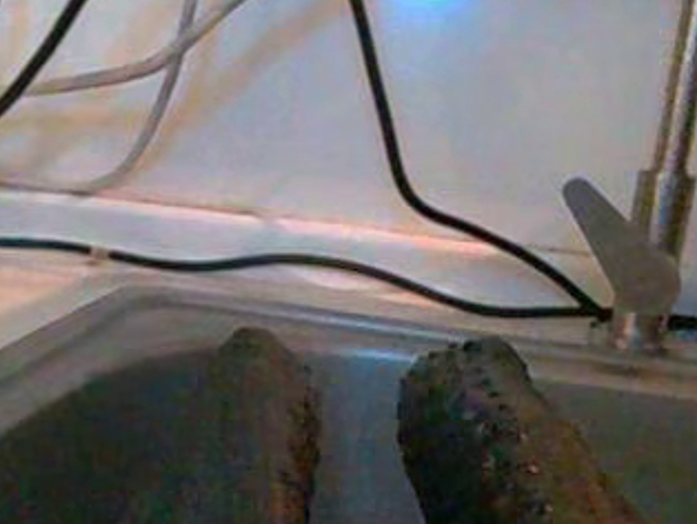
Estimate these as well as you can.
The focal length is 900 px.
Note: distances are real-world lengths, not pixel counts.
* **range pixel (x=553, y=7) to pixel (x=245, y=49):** 17 cm
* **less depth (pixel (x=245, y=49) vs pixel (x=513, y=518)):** pixel (x=513, y=518)
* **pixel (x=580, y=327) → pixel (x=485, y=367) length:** 42 cm
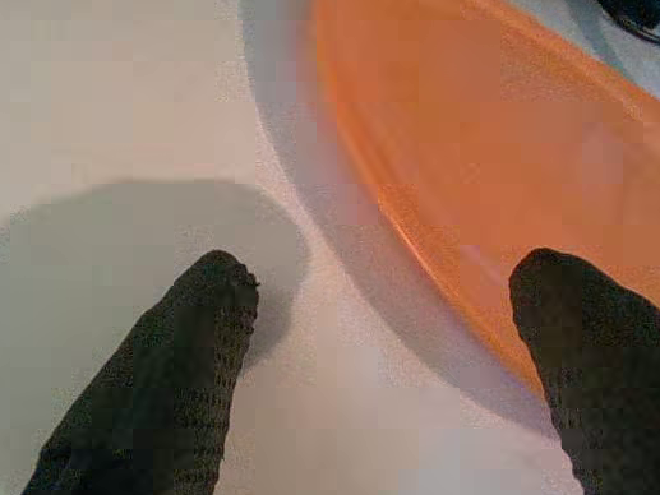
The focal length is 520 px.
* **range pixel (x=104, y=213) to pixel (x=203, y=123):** 4 cm
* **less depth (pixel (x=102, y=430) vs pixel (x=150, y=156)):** pixel (x=102, y=430)
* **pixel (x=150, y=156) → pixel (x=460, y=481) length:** 11 cm
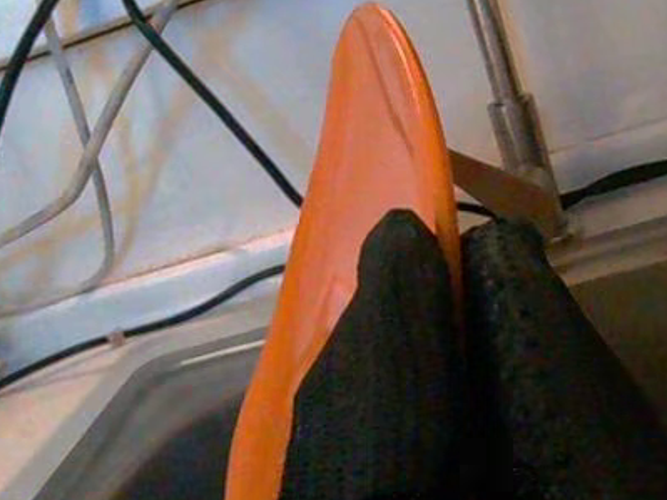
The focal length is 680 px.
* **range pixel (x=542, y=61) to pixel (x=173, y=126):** 25 cm
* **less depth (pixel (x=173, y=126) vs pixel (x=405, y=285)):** pixel (x=405, y=285)
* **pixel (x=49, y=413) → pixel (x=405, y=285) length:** 43 cm
